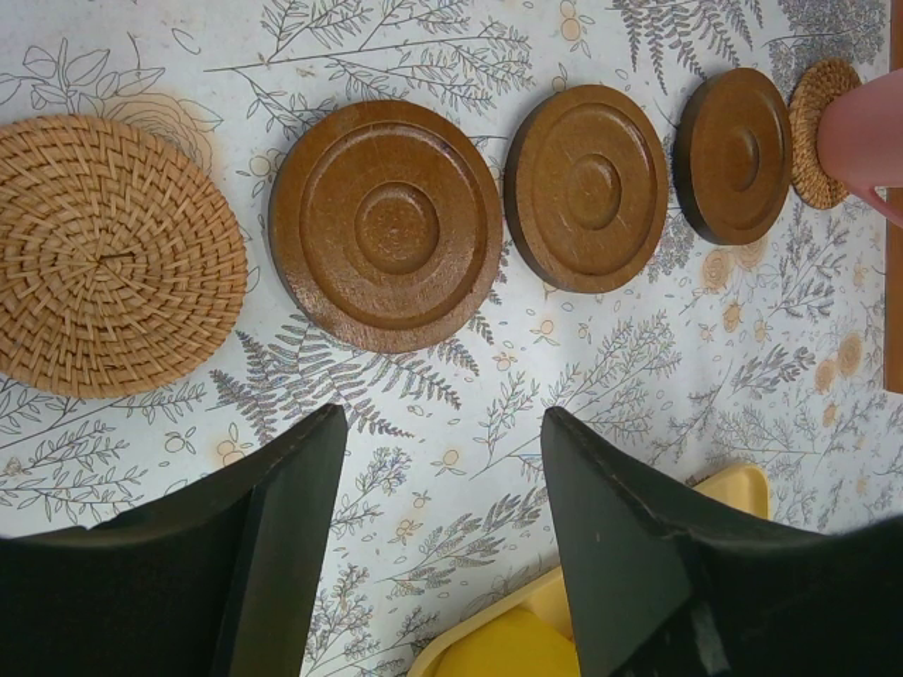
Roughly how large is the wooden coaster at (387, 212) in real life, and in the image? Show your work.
Physical size ≈ 10.6 cm
Edge pixels: (385, 102), (385, 351)
Apparent size = 351 − 102 = 249 px
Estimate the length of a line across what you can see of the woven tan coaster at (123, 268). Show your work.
Physical size ≈ 9.6 cm
Edge pixels: (123, 124), (123, 395)
Apparent size = 395 − 124 = 271 px
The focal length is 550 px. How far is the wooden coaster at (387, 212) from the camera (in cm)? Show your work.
Distance = focal length × physical size / apparent size = 550 × 10.6 / 249 = 23.4 cm
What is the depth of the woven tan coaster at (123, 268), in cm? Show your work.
Distance = focal length × physical size / apparent size = 550 × 9.6 / 271 = 19.5 cm
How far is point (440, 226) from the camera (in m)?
0.253
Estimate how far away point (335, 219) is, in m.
0.229
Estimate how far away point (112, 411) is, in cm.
20.5
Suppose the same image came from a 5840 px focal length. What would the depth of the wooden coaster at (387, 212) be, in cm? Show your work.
Distance = focal length × physical size / apparent size = 5840 × 10.6 / 249 = 248.6 cm
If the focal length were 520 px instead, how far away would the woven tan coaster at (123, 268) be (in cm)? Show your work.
Distance = focal length × physical size / apparent size = 520 × 9.6 / 271 = 18.4 cm
